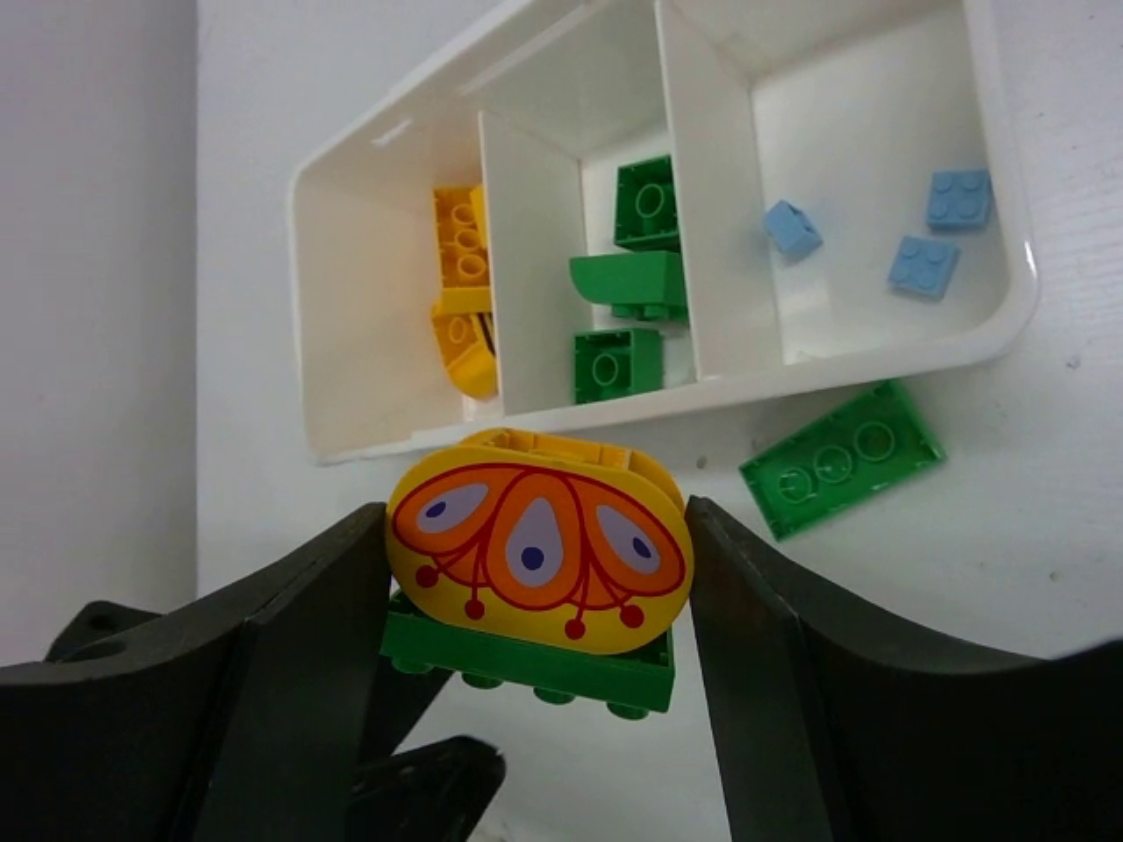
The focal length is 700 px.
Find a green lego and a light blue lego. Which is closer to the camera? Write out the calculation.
Green lego: pixel (874, 439), depth ≈ 22.9 cm
Light blue lego: pixel (960, 200), depth ≈ 20.6 cm
Depths: 20.6 < 22.9
Closer: light blue lego
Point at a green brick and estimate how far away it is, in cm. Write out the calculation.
Location: (618, 363)
Endpoints: (576, 368), (660, 361)
Span in the image = √((660 − 576)² + (368 − 361)²) = 84 px
Actual span ≈ 3.5 cm
Distance from the camera = focal length × actual span ÷ span in the image = 700 × 3.5 ÷ 84 = 29.2 cm
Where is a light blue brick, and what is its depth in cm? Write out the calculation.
Location: (922, 271)
Endpoints: (895, 259), (951, 273)
Span in the image = √((951 − 895)² + (273 − 259)²) = 58 px
Actual span ≈ 1.7 cm
Distance from the camera = focal length × actual span ÷ span in the image = 700 × 1.7 ÷ 58 = 20.5 cm
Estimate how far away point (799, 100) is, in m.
0.252
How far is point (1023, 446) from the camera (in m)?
0.209
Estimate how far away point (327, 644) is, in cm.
10.3
